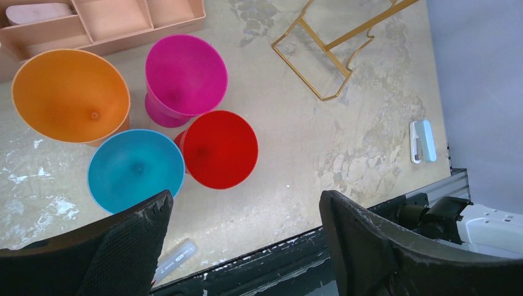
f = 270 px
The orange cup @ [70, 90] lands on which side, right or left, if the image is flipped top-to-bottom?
left

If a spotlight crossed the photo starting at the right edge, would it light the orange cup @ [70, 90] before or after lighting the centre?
after

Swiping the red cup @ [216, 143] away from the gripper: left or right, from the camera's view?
left

